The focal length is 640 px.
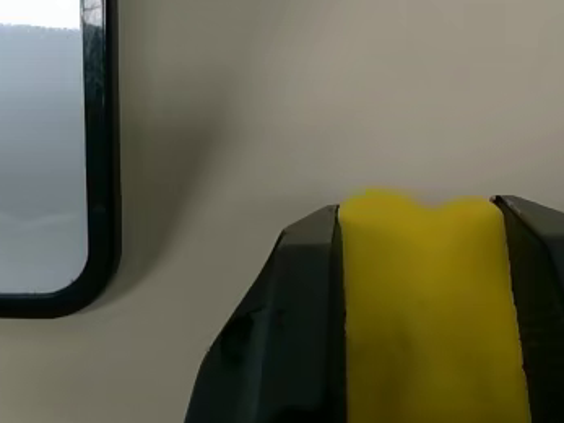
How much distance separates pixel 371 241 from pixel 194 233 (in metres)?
0.029

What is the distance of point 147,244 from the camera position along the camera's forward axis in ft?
0.340

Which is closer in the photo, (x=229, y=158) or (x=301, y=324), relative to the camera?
(x=301, y=324)

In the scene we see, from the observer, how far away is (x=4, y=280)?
0.095m

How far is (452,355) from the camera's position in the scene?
8.6 cm

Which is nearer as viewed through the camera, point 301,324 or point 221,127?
point 301,324

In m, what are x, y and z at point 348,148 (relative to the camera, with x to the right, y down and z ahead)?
(0.011, -0.010, 0.106)

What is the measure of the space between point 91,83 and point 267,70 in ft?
0.095

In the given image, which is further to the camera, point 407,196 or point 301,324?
point 407,196

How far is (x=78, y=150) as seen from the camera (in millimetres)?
92

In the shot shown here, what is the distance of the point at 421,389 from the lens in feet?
0.279

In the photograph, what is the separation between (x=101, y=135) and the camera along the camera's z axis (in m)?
0.091

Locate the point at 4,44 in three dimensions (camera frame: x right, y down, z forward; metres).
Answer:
(-0.038, -0.023, 0.091)

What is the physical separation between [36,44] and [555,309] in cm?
7.6

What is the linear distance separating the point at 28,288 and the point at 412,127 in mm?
63

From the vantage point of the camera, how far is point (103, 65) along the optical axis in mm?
91

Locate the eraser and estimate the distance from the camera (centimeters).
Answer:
(431, 365), 8.6 centimeters

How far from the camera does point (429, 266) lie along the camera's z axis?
0.300 ft
